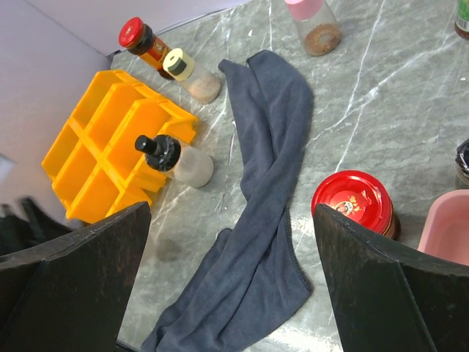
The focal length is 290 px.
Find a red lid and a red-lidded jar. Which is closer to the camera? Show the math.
Red lid: pixel (352, 192), depth: about 24.7 cm
Red-lidded jar: pixel (137, 37), depth: about 55.8 cm
Compare the depths: 24.7 < 55.8
Answer: red lid
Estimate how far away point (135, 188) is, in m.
0.539
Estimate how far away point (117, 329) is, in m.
0.114
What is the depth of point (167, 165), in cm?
44.1
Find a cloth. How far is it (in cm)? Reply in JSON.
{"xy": [250, 285], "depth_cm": 40.7}
